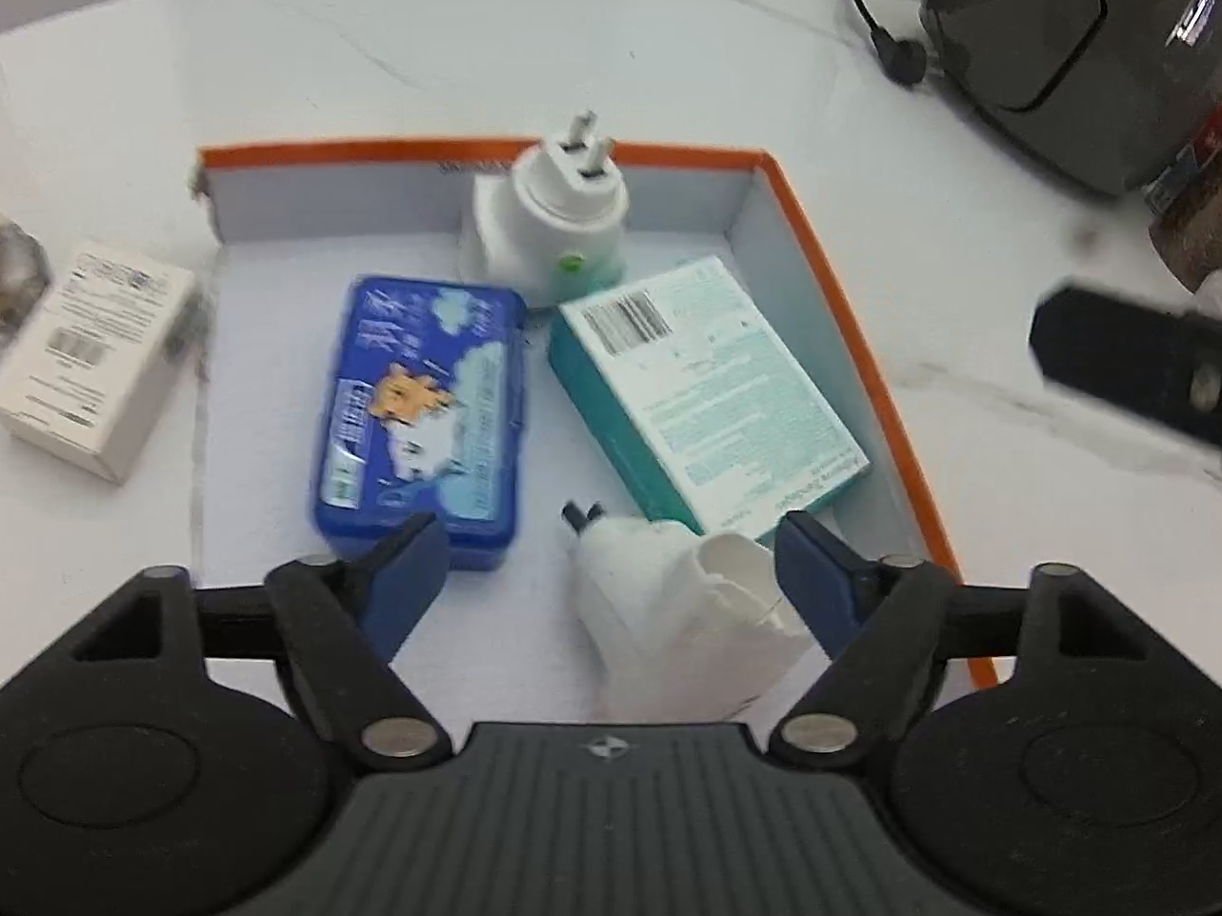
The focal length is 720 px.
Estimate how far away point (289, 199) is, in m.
0.243
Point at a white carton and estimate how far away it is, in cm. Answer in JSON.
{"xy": [84, 380], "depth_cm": 18.4}
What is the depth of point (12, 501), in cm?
17.7
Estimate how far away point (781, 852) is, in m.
0.045
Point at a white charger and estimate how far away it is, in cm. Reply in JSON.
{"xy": [545, 226], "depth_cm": 22.7}
